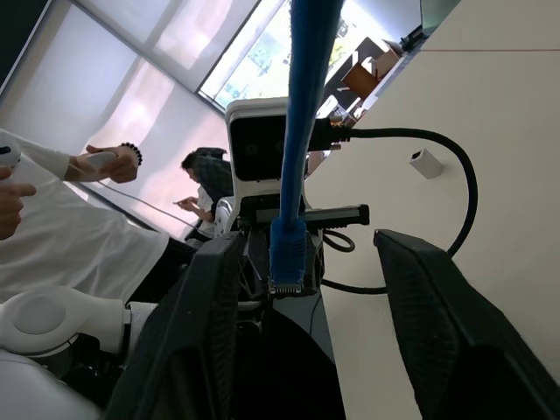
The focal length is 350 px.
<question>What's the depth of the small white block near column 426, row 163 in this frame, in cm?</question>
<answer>39 centimeters</answer>
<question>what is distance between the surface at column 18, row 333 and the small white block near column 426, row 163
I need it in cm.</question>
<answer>45 centimeters</answer>
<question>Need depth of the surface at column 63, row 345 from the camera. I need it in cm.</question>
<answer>32 centimeters</answer>
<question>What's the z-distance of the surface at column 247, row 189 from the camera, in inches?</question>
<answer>9 inches</answer>
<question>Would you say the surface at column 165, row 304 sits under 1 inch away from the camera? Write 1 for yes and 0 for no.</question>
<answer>0</answer>
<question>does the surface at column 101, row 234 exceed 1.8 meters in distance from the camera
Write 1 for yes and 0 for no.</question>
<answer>0</answer>
